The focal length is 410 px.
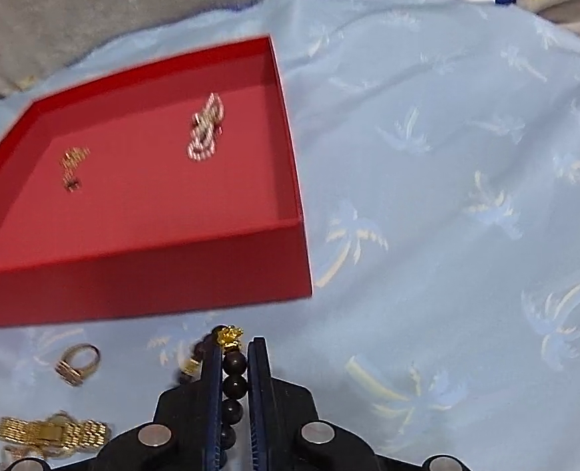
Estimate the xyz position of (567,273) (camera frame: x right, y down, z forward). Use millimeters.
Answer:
(147, 18, 181)

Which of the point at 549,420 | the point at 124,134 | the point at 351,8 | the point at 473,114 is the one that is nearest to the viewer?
the point at 549,420

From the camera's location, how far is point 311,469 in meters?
0.07

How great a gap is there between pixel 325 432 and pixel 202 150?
24.8 centimetres

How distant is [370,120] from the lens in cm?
29.1

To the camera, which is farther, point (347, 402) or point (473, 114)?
point (473, 114)

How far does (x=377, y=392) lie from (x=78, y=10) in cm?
54.9

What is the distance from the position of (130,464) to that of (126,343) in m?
0.14

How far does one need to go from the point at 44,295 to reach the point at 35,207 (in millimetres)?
141

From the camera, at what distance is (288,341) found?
0.588 ft

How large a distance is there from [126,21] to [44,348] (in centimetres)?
44.8

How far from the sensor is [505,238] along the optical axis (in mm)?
202

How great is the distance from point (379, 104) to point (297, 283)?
0.599 feet

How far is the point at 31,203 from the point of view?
0.946 feet

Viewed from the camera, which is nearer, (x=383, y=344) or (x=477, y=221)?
(x=383, y=344)

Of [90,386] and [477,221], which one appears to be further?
[477,221]

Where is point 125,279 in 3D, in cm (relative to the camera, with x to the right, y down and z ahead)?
(-7.4, 1.9, 17.4)

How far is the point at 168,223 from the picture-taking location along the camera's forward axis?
245 mm

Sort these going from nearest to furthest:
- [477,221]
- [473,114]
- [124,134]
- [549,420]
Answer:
[549,420] < [477,221] < [473,114] < [124,134]

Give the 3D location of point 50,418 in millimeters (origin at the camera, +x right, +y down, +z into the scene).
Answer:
(-110, 86, 156)

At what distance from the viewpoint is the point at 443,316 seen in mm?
177

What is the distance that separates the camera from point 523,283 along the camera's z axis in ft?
0.60

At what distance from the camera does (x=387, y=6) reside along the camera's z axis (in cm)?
40.0
